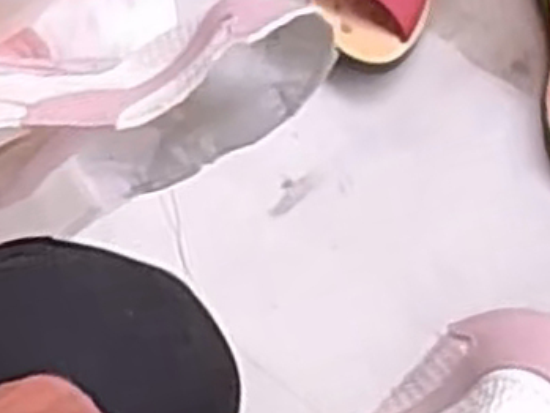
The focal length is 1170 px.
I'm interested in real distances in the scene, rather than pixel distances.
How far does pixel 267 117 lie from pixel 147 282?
13.1 cm

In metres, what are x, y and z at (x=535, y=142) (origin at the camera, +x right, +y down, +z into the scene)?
(0.185, -0.045, 0.832)

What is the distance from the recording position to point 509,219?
80.4cm

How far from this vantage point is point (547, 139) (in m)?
0.83

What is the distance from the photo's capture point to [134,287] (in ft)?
1.43

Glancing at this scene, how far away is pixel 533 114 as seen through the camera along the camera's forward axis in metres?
0.84

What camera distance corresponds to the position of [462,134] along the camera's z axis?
83.7cm

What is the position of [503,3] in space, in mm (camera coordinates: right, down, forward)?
(173, -153, 888)

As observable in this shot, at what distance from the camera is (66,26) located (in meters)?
0.59

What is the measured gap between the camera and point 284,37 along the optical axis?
511 mm

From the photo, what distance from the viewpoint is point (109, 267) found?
44.2 centimetres

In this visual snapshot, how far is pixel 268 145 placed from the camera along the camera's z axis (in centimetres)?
82.5

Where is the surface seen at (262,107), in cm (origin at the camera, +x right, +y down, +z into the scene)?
(-0.6, -4.5, 53.5)

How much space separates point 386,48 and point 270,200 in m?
0.14

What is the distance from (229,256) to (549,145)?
238 mm
